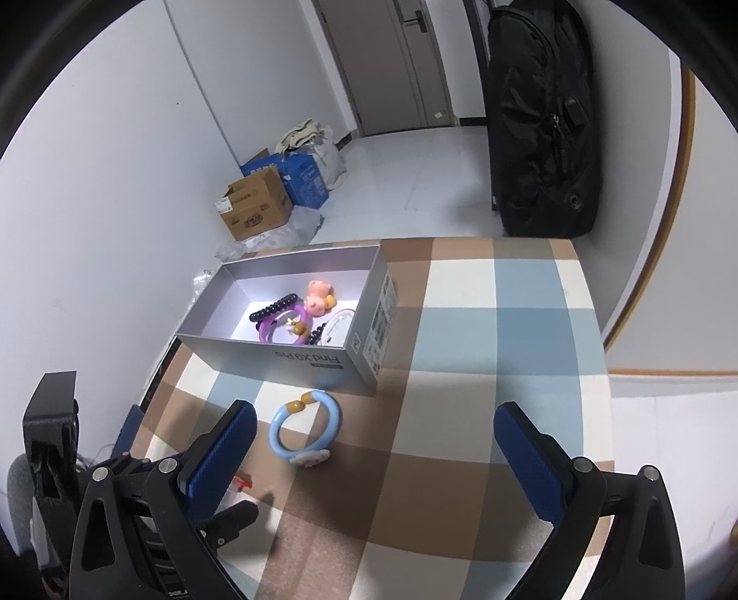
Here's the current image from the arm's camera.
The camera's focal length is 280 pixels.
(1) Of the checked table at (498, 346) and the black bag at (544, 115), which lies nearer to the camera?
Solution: The checked table.
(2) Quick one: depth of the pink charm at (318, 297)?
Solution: 251 mm.
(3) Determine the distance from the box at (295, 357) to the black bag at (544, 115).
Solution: 388 mm.
